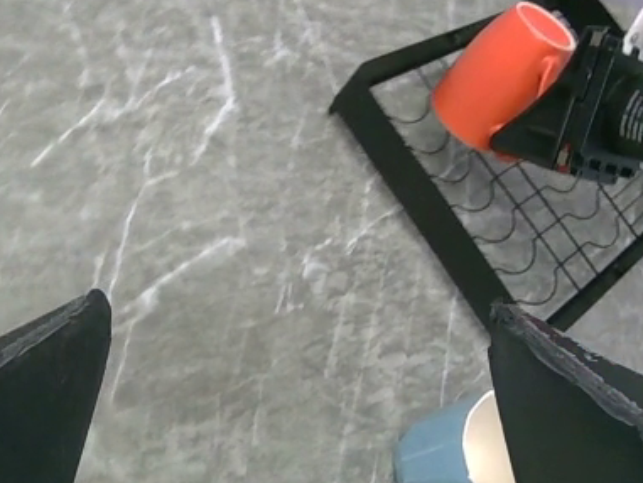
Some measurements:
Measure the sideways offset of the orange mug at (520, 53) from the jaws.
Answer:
right: 148 millimetres
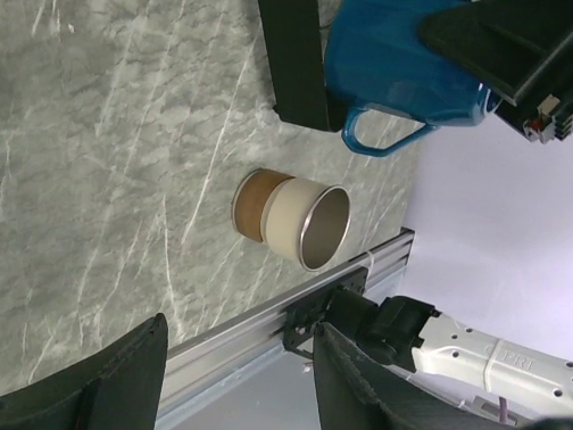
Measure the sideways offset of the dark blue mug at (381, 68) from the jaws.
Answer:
right: 85 millimetres
